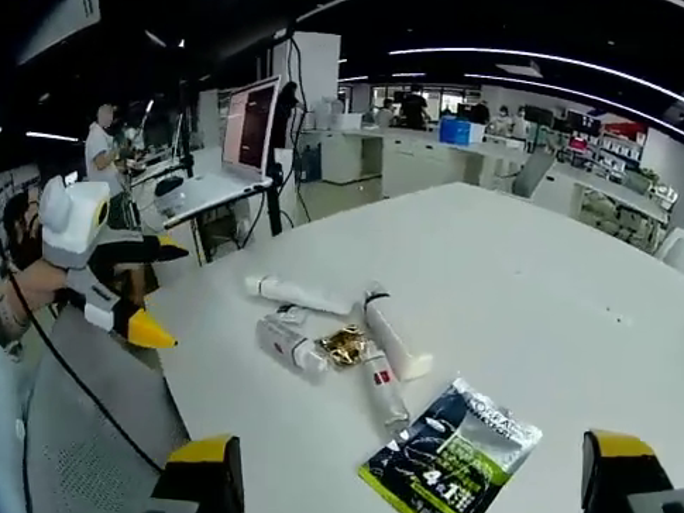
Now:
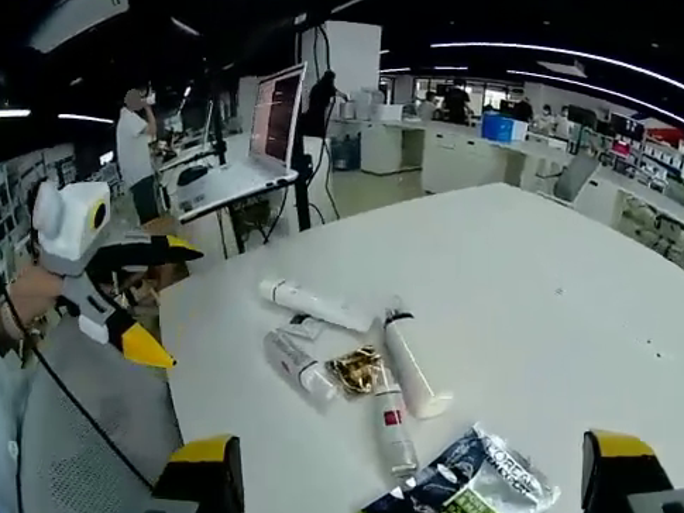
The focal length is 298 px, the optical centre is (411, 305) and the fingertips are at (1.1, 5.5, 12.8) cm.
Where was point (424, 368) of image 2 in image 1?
[404, 337]
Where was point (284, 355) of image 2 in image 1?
[276, 337]
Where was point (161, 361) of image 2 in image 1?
[164, 342]
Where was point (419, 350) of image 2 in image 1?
[398, 323]
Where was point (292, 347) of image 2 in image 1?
[283, 330]
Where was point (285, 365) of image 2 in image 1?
[278, 346]
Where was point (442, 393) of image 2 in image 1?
[422, 356]
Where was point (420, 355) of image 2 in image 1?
[399, 327]
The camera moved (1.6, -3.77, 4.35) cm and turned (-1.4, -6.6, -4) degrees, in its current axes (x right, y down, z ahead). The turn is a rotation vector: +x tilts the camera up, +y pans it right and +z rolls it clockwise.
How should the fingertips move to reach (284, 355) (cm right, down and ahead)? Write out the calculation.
In image 1: (276, 337)
Lens distortion: too large to triangulate
Estimated depth ≈ 31.2 cm
Right of the camera ≈ -14.5 cm
Down from the camera ≈ 5.7 cm
From the fingertips = (right, down, depth) − fingertips = (-14.5, 5.7, 31.2) − (1.1, 5.5, 12.8) = (-15.6, 0.2, 18.4) cm
Between the fingers? no
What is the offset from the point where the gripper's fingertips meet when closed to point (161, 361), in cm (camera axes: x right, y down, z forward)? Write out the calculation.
In image 1: (164, 342)
Lens distortion: too large to triangulate
Estimated depth ≈ 16.4 cm
Right of the camera ≈ -19.1 cm
Down from the camera ≈ 4.3 cm
From the fingertips = (right, down, depth) − fingertips = (-19.1, 4.3, 16.4) − (1.1, 5.5, 12.8) = (-20.2, -1.2, 3.6) cm
Between the fingers? no
